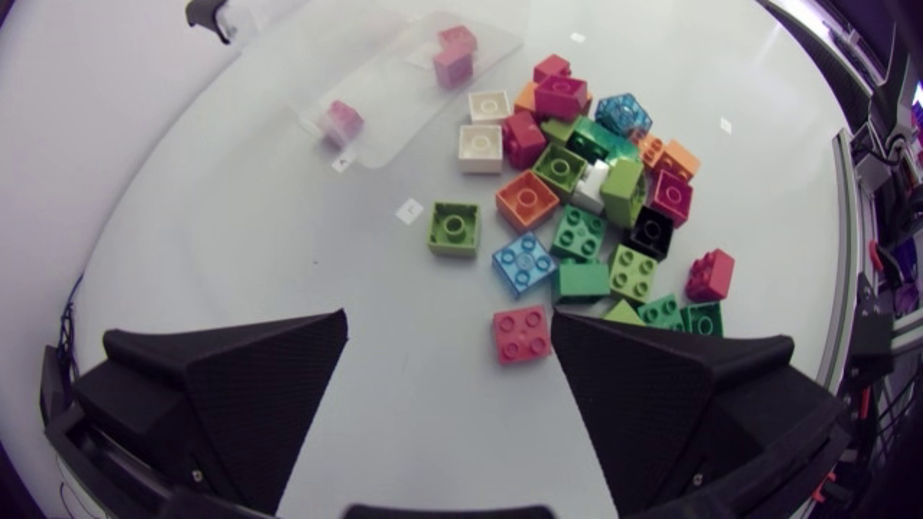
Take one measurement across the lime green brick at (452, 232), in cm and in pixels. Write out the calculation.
Actual size ≈ 3.6 cm
Edges: (451, 254), (455, 203)
Size in pixels = √((455 − 451)² + (254 − 203)²) = 51 px
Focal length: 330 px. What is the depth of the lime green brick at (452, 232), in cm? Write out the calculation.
Distance = focal length × actual size ÷ size in pixels = 330 × 3.6 ÷ 51 = 23.3 cm
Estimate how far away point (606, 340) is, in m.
0.07
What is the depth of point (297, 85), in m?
0.15
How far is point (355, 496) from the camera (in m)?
0.17
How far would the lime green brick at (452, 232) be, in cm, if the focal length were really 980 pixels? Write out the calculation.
Distance = focal length × actual size ÷ size in pixels = 980 × 3.6 ÷ 51 = 69.2 cm
